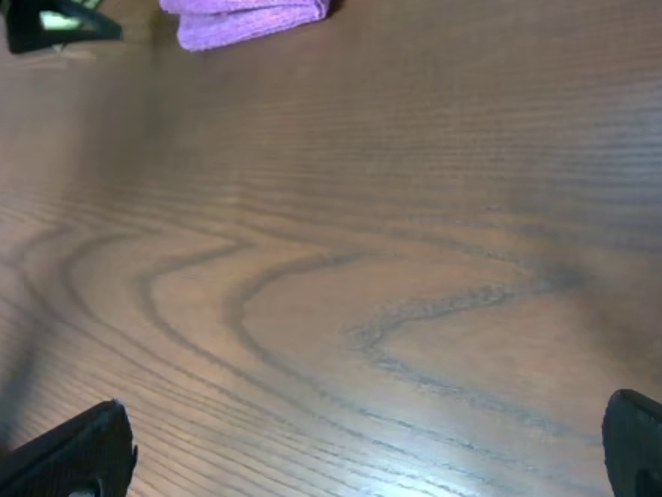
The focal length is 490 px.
Looking at this photo, is the surface at (41,482) farther from the camera than the surface at (553,47)? Format: JSON

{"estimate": false}

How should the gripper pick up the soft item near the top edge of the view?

Pinch it gently by one edge.

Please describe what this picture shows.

The picture shows a brown wood-grain surface with a purple cloth and part of a dark object at the top edge, and dark gripper fingers at the lower corners.

Need depth of the surface at (637,125) from the camera. (Unit: centimetres) Format: JSON

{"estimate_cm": 20.3}

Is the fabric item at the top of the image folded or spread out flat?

It appears to be folded.

Nearer to camera: the cloth seen at (248,14), or the surface at (11,364)? Format: JSON

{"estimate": "cloth seen at (248,14)"}

Say the depth of the surface at (176,412). (Unit: centimetres) Format: JSON

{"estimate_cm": 30.4}

